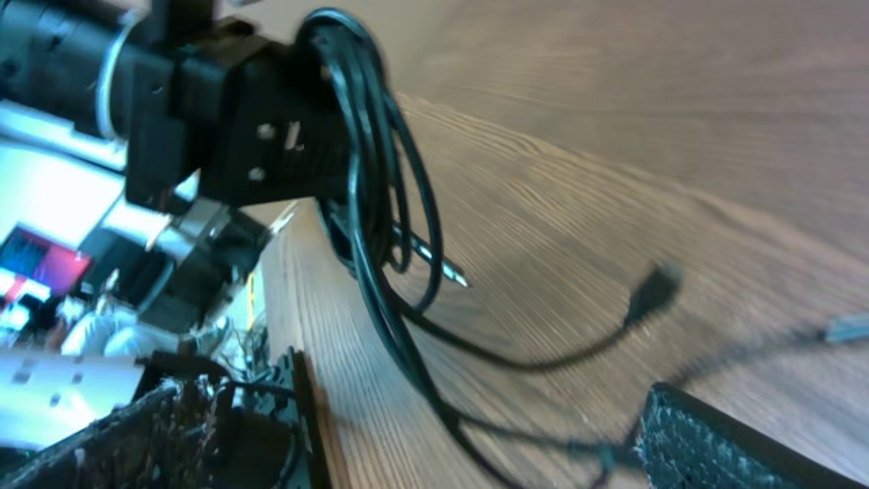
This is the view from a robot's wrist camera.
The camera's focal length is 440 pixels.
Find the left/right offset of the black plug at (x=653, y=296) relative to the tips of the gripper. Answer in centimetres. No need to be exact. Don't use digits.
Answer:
right: fourteen centimetres
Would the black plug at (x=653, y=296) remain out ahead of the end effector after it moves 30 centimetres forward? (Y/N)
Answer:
N
